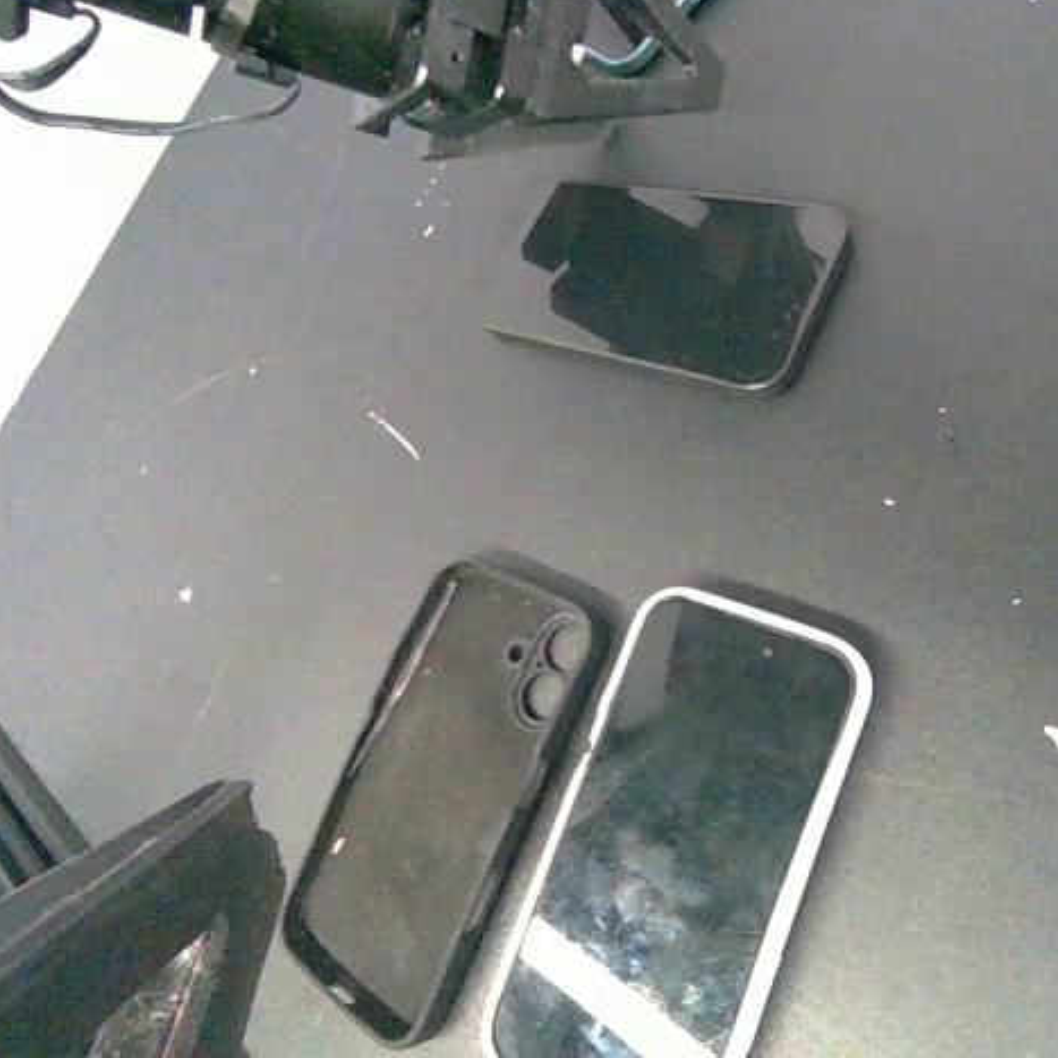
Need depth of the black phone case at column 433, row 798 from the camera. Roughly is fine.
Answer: About 31 centimetres.
